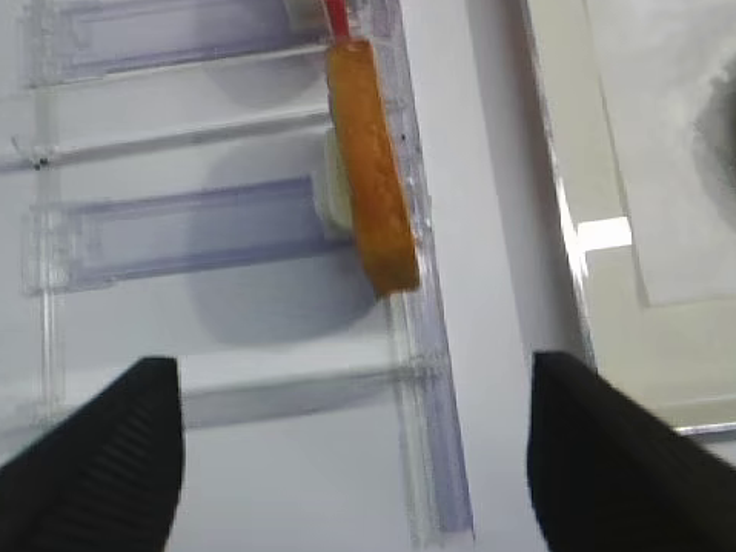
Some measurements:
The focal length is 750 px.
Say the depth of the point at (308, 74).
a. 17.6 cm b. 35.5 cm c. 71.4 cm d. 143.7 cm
b.
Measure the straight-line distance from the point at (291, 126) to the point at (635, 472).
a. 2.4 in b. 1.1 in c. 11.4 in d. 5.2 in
c.
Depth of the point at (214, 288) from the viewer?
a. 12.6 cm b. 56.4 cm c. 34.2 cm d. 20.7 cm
c.
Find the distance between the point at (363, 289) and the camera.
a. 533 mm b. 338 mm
b.
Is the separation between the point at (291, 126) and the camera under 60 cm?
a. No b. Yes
b.
